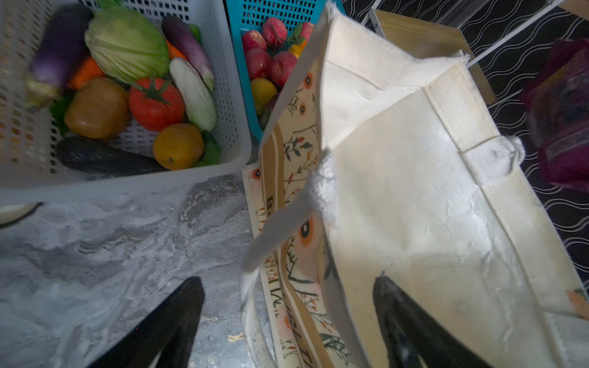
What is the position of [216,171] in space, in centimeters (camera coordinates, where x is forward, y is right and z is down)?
(25.9, -9.2, -0.1)

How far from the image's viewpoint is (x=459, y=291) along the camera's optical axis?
0.231m

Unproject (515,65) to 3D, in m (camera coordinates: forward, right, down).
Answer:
(0.518, 0.571, -0.251)

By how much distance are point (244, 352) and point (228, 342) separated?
27 mm

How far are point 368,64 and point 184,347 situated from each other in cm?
18.0

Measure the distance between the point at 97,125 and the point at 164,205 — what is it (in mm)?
130

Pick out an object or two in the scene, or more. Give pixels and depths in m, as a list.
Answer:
- grey marbled bench [95,254]: 0.274 m

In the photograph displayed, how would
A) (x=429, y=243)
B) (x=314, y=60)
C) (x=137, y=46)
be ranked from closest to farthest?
1. (x=314, y=60)
2. (x=429, y=243)
3. (x=137, y=46)

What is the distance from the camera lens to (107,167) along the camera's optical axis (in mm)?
274

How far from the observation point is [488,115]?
0.588 feet

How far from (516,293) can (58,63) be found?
0.564 metres

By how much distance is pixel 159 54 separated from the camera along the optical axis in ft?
1.028

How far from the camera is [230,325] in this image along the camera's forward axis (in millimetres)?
304

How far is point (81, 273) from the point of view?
0.867ft

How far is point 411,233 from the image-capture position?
26.7cm

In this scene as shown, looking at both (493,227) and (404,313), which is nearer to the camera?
(404,313)

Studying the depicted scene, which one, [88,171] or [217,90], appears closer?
[88,171]

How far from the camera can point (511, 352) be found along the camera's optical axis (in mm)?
186
